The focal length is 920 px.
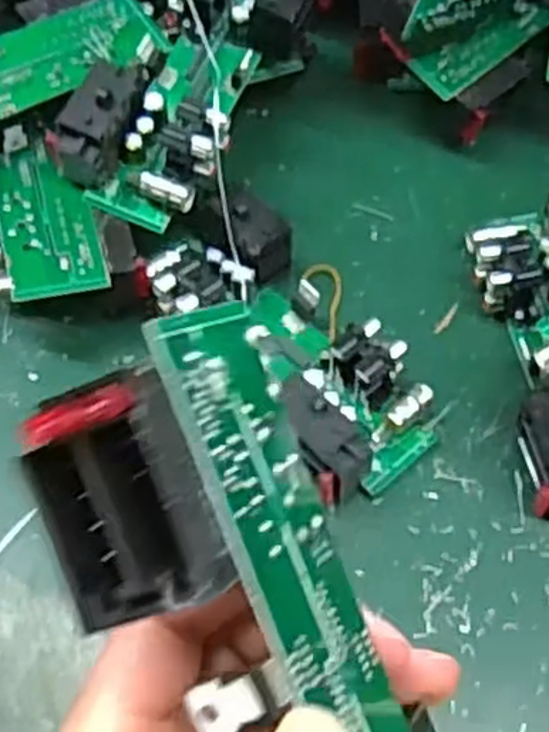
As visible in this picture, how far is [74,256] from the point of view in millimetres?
364

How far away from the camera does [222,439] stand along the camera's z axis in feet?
0.56

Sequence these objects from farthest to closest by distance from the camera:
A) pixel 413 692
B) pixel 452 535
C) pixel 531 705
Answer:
pixel 452 535 → pixel 531 705 → pixel 413 692

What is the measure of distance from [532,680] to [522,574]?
0.04 metres

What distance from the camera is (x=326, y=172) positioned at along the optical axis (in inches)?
16.82

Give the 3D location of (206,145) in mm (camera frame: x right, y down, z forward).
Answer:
(-26, -86, 365)

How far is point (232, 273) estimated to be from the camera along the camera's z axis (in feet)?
1.24

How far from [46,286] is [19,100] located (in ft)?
0.27

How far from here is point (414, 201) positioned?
1.368 ft

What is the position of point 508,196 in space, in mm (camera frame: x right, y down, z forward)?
(108, -78, 421)

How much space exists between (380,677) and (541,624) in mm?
150

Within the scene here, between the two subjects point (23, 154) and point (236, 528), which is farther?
point (23, 154)

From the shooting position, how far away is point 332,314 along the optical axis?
15.30 inches

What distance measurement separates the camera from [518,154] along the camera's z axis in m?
0.43

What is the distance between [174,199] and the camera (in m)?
0.37

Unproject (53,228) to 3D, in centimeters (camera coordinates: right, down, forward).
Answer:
(-8.7, -5.4, 37.3)

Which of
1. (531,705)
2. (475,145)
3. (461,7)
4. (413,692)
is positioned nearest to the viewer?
(413,692)

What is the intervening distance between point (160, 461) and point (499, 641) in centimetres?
20.7

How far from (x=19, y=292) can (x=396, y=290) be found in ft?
0.50

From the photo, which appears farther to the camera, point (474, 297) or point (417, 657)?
point (474, 297)

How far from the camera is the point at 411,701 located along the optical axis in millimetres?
203

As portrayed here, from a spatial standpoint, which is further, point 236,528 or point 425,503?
point 425,503

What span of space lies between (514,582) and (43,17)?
30.0 centimetres
